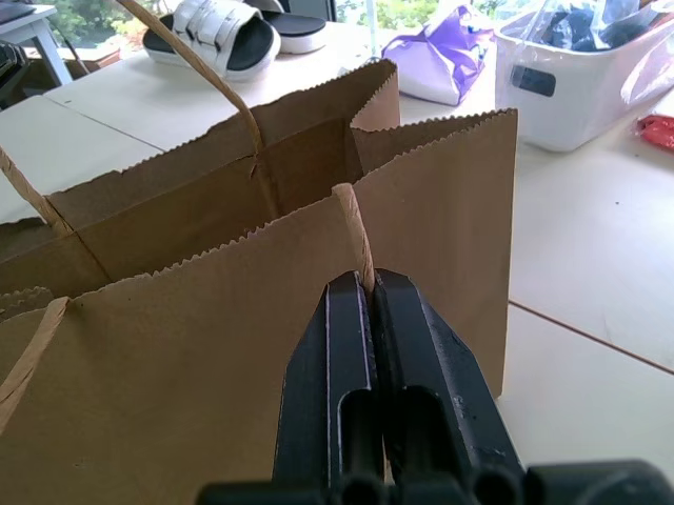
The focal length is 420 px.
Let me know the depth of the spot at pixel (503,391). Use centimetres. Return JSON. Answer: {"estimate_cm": 21.7}
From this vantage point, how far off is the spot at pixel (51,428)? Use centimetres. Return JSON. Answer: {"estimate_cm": 10.2}
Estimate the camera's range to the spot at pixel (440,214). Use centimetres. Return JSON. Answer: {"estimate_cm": 12.8}
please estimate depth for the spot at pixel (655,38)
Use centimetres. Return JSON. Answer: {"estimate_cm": 32.9}
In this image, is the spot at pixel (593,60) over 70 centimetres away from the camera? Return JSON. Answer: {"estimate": false}
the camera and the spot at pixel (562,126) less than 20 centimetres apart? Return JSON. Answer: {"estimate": false}
